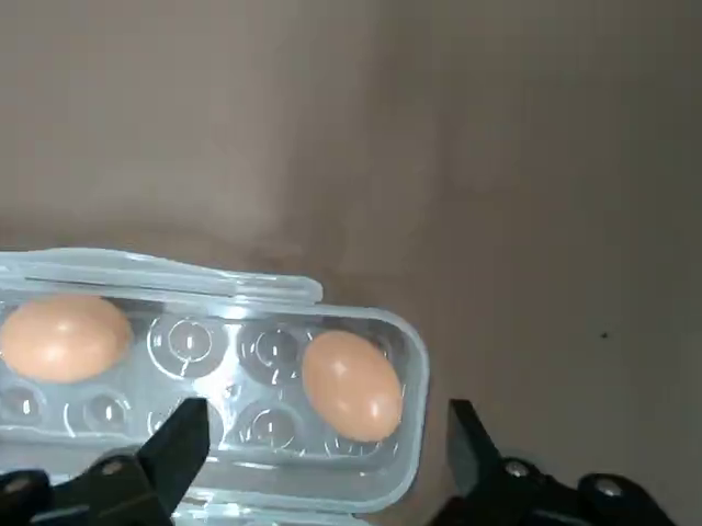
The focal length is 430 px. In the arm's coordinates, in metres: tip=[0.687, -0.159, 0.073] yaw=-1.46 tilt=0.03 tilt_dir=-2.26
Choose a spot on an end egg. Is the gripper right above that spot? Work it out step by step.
End egg: pixel (351, 385)
Going straight down, the gripper lands at: (334, 368)
Gap right in the picture: about 0.008 m
Gap up in the picture: about -0.008 m
Picture right, in the arm's axes = (cos(yaw), sin(yaw)) = (cos(-1.46), sin(-1.46)) = (0.111, -0.994)
Picture up, in the arm's axes = (-sin(yaw), cos(yaw)) = (0.994, 0.111)
Move = gap right * picture right + gap up * picture up = 0.008 * (0.111, -0.994) + (-0.008) * (0.994, 0.111) = (-0.007, -0.009) m
New position = tip + move = (0.687, -0.159) + (-0.007, -0.009) = (0.680, -0.168) m
Distance to move = sqrt((-0.007)^2 + (-0.009)^2) = 0.011 m
Lined up (within 0.02 m)? 0.011 < 0.02, so yes
